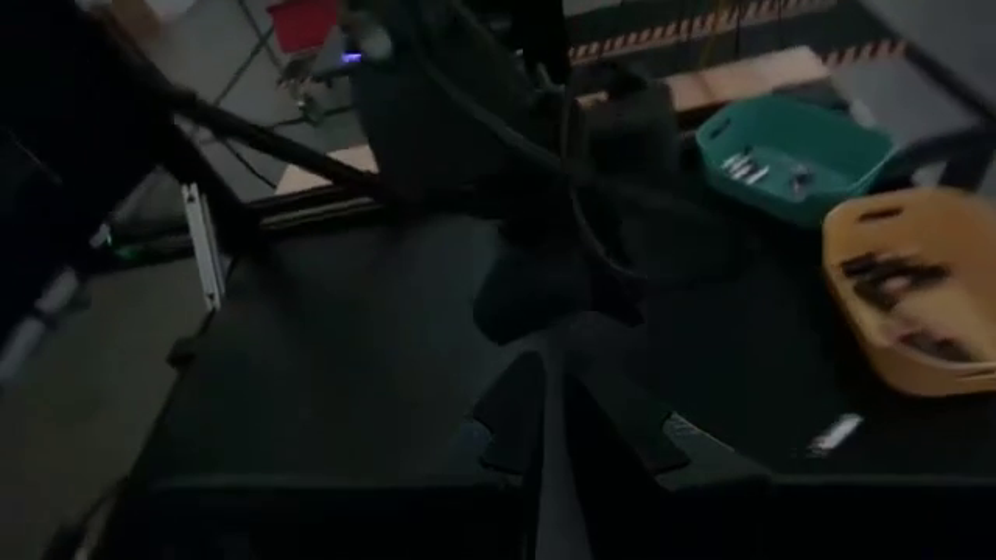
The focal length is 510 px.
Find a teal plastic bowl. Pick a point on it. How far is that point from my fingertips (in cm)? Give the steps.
Where the fingertips would meet: at (550, 366), depth ~ 10.9 cm
Teal plastic bowl: at (797, 137), depth ~ 50.9 cm
Forward = object depth - fingertip depth = 50.9 - 10.9 = 40.0 cm
Right of the fingertips ~ 29.0 cm
Down from the fingertips ~ -16.4 cm
Total distance = sqrt(forward**2 + right**2 + down**2) = sqrt(40.0**2 + 29.0**2 + (-16.4)**2) = 52.1 cm
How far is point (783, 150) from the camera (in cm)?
52.6
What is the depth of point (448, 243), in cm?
57.3
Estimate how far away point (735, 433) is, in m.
0.36
